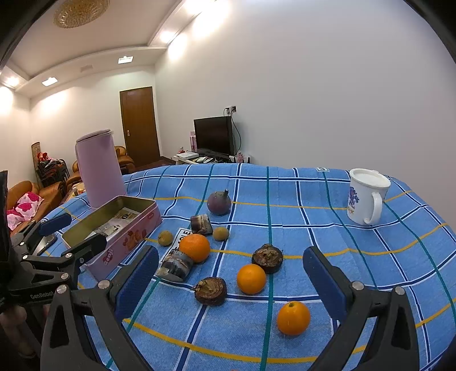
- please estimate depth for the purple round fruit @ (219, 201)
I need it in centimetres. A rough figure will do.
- Approximately 36 centimetres.
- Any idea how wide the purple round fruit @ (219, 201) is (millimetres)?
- Looks like 50 millimetres.
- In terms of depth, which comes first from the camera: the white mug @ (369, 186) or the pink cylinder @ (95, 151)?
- The white mug.
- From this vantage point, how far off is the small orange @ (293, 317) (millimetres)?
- Somewhere near 128 millimetres.
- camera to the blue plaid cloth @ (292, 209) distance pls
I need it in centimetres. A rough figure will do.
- Somewhere near 37 centimetres.
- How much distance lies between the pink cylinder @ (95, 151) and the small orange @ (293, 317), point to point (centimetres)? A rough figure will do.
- Around 54 centimetres.
